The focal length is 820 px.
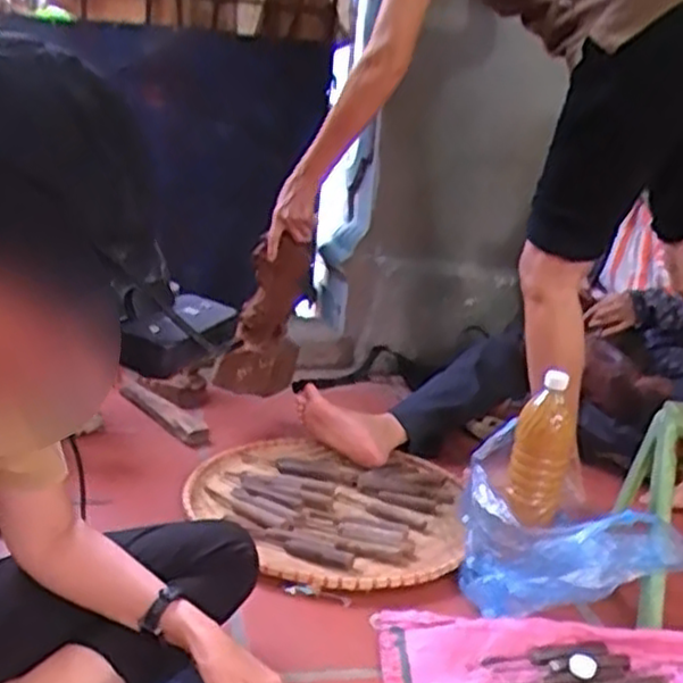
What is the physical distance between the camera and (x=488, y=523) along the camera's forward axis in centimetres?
118.1

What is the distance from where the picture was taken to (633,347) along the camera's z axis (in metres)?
1.639

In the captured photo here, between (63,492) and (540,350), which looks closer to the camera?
(63,492)

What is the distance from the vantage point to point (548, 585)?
43.01 inches

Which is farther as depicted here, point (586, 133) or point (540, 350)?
point (540, 350)

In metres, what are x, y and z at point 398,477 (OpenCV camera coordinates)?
(0.102, 0.244, 1.460)

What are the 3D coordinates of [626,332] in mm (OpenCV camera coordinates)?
(559, -18, 1611)

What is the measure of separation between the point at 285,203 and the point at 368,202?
0.650 m

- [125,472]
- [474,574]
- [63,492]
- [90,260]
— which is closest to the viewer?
[90,260]

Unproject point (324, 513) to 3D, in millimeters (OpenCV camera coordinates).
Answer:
(-28, 281, 1331)

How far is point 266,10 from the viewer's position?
1.858m

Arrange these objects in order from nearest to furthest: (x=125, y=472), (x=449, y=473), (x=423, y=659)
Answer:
(x=423, y=659), (x=125, y=472), (x=449, y=473)

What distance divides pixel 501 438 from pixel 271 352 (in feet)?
1.579

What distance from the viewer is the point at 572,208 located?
1290 mm

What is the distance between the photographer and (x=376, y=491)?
1430 millimetres

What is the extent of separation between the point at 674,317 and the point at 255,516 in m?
0.890

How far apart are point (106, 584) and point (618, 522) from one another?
0.665m

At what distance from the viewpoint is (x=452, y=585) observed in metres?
1.175

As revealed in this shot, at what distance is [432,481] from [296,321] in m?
0.844

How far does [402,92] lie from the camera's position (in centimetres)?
185.5

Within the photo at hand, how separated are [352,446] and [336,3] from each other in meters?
1.078

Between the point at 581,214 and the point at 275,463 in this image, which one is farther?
the point at 275,463

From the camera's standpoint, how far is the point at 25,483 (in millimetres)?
803
